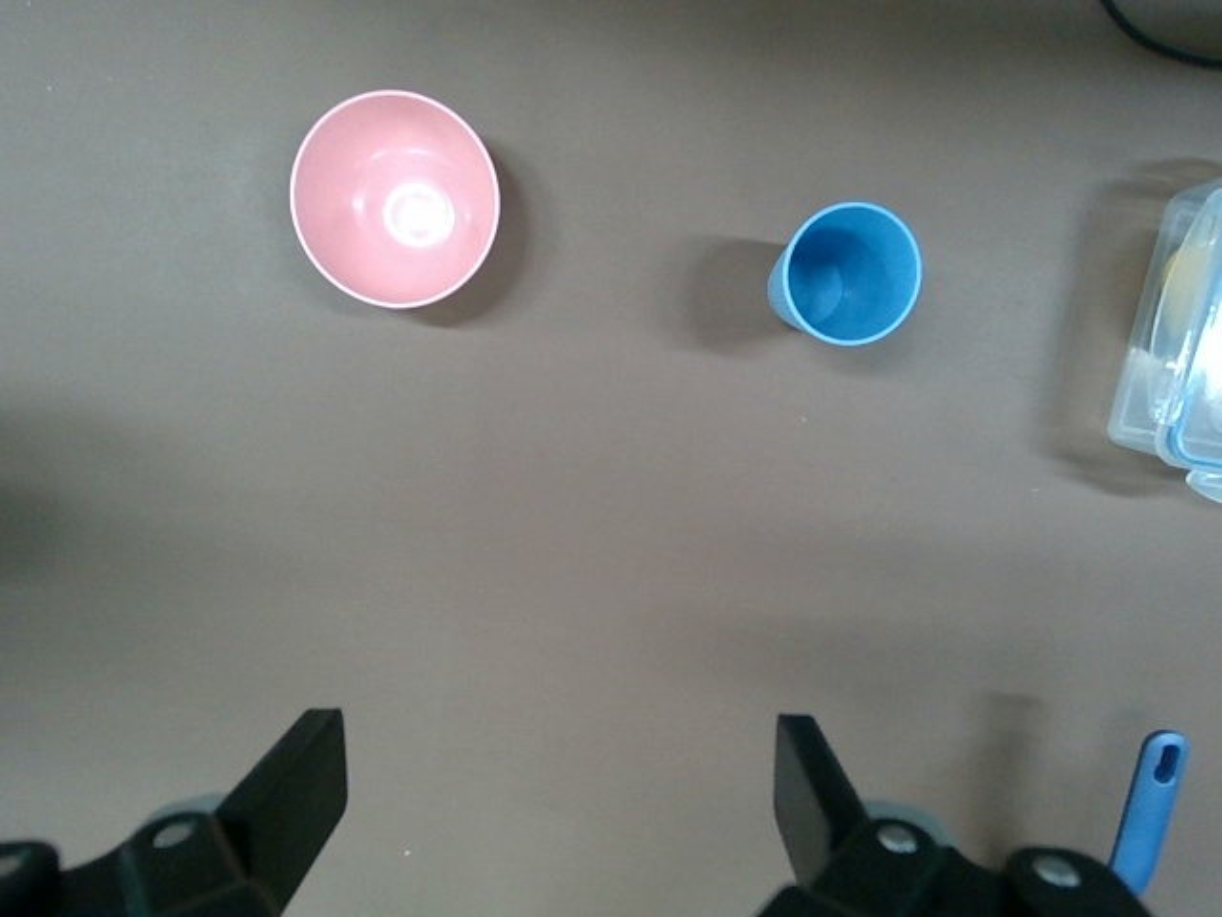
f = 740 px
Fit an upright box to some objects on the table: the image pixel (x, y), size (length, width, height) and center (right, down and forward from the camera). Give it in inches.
- pink bowl: [396, 199]; [5.2, 5.1, 1.9]; [-5.6, -6.8, 19.9] in
- blue cup: [852, 272]; [3.4, 3.2, 3.9]; [5.8, -4.8, 19.4] in

